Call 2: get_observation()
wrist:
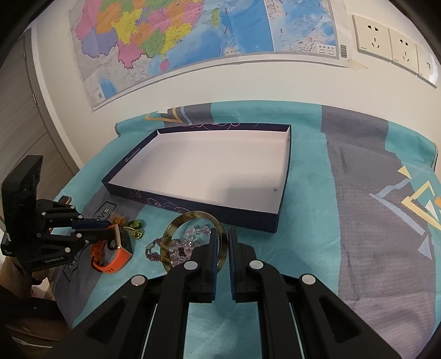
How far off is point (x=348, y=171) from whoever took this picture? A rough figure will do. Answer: 193 mm
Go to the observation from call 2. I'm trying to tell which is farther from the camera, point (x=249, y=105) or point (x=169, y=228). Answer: point (x=249, y=105)
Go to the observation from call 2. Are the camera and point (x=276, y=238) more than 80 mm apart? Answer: yep
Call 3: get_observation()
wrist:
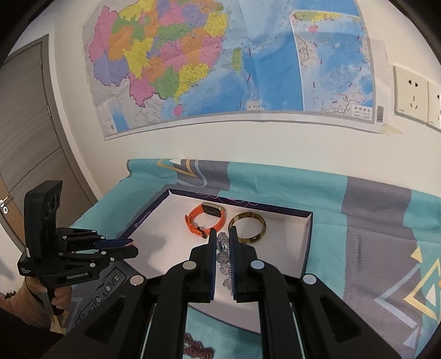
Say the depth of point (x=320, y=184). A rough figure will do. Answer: 282 mm
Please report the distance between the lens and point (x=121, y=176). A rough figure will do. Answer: 752 mm
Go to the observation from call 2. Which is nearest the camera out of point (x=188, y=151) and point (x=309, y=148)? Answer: point (x=309, y=148)
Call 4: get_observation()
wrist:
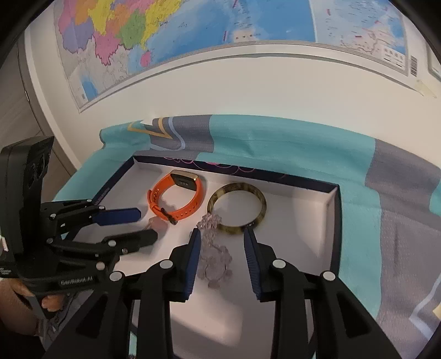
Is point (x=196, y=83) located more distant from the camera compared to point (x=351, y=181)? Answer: yep
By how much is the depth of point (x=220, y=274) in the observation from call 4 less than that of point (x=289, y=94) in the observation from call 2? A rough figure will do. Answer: 163 mm
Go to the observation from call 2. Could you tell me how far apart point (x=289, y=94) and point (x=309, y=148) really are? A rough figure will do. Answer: 146 mm
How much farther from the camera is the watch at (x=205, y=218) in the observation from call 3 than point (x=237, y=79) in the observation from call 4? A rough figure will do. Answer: 110 mm
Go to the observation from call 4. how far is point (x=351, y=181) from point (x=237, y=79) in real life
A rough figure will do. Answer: 207 mm
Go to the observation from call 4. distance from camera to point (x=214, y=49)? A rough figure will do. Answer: 176 mm
